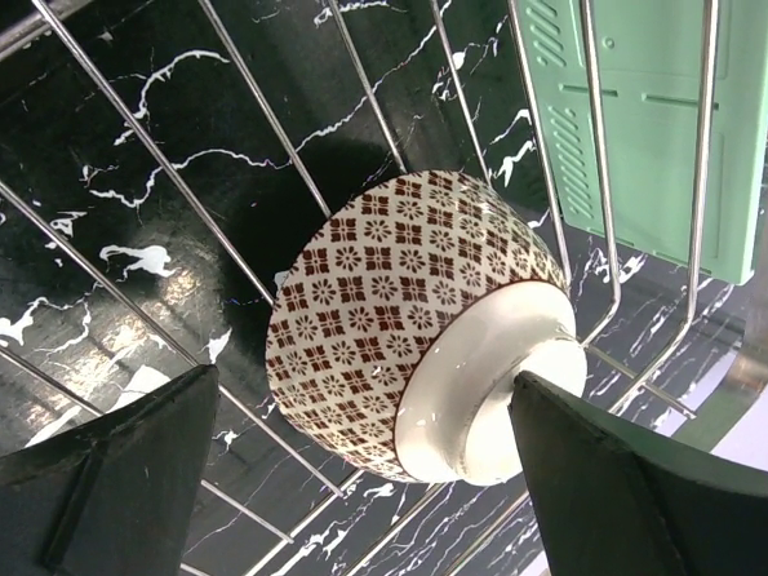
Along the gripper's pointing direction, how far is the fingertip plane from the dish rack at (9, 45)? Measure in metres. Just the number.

0.045

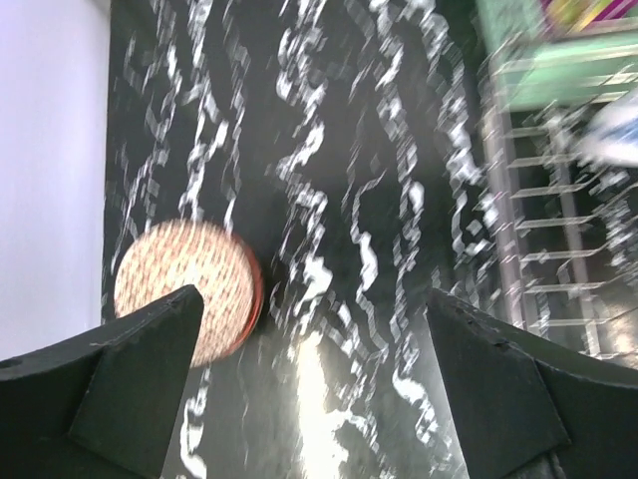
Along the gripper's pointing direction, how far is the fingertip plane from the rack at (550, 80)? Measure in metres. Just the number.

0.258

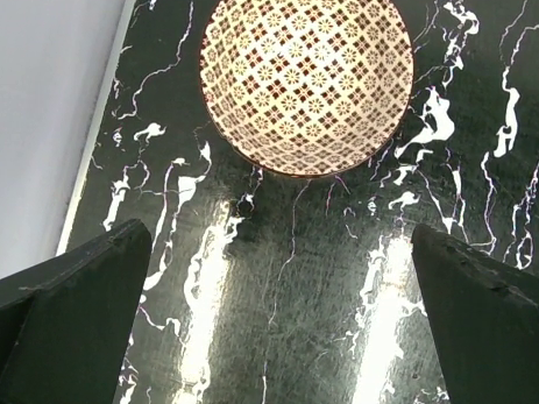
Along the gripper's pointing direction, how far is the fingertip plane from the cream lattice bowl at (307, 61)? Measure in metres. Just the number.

0.121

